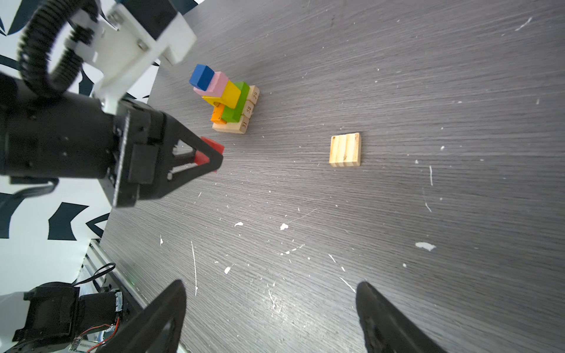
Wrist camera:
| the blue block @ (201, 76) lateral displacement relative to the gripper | Left: 9.2 cm |
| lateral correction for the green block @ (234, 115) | Left |
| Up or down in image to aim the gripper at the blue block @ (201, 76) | Up |
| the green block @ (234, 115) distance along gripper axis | 25.4 cm |
